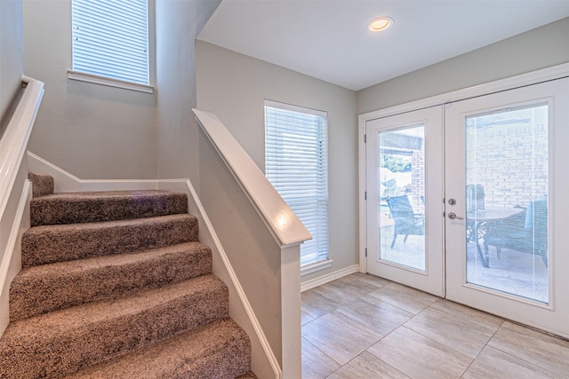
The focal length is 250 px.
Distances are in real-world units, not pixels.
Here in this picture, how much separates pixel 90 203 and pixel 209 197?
32.7 inches

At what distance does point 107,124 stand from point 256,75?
5.55 ft

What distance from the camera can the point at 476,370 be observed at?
62.8 inches

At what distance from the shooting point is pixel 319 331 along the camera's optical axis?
2.02 m

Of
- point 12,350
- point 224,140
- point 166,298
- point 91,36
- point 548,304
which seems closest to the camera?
point 12,350

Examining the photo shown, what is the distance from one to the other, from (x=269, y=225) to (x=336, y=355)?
48.2 inches

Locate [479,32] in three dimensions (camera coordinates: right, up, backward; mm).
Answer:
(1595, 1286, -2029)

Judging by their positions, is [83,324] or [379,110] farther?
[379,110]

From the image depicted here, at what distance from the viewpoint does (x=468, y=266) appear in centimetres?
241

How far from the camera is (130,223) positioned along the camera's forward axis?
1.71m

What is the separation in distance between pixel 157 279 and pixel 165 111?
1.83 m

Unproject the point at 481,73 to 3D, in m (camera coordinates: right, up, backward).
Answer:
(1.81, 1.07, -2.28)

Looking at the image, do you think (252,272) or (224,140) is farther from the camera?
(224,140)

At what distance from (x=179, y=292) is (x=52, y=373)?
57 centimetres

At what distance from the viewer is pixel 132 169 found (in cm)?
279

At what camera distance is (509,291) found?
2168 millimetres

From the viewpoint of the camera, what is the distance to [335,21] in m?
1.85

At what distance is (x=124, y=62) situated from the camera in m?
2.70

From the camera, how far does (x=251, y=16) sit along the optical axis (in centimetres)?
177

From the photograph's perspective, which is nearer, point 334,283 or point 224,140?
point 224,140

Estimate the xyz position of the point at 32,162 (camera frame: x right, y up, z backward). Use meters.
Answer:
(-2.29, 0.24, -2.26)

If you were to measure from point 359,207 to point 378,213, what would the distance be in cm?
26

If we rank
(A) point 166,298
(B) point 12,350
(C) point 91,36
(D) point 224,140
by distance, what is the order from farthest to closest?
(C) point 91,36, (D) point 224,140, (A) point 166,298, (B) point 12,350
